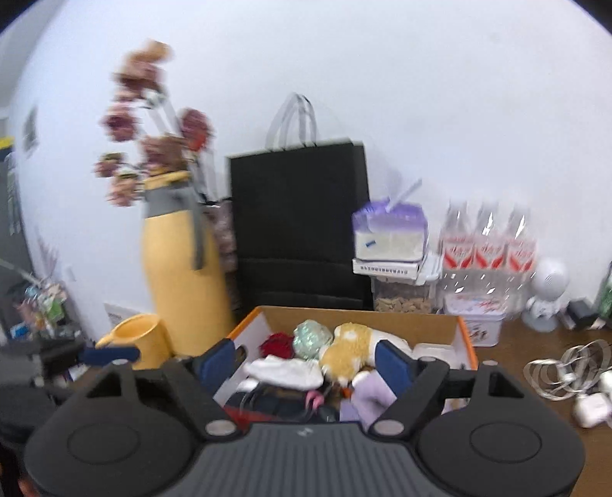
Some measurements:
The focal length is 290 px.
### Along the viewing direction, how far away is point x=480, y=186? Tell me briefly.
Its depth is about 44.3 cm.

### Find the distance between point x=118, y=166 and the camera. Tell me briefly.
56.6 cm from the camera.

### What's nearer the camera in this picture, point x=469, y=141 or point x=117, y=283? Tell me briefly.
Point x=469, y=141, by the look of it.

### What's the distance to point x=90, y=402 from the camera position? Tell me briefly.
Looks like 5.0 cm.

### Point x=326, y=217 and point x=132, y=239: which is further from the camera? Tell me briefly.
Point x=132, y=239 is more distant.

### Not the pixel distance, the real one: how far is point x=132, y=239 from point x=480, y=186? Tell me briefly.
Approximately 101.5 cm.

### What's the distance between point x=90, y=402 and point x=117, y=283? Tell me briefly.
Around 120.2 cm, point to point.

